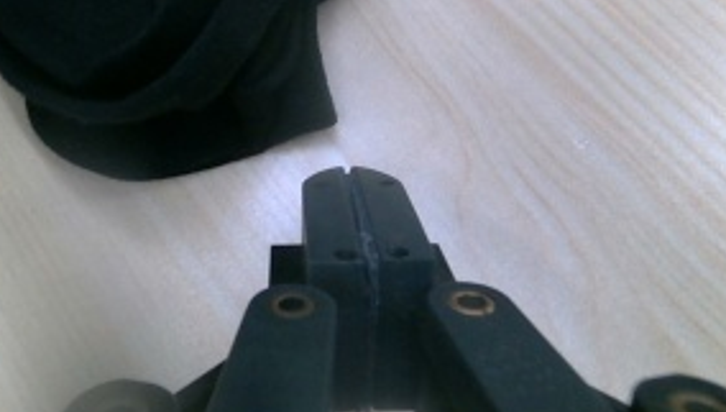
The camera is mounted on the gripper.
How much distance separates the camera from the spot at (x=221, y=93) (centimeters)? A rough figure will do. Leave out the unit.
11

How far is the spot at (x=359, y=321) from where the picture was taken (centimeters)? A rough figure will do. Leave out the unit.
7

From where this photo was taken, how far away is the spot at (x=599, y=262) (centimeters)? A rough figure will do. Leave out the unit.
13

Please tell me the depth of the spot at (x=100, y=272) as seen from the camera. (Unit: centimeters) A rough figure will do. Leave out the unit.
12

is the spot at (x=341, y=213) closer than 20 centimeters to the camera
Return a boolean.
true

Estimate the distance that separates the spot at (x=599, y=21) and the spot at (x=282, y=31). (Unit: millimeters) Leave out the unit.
89

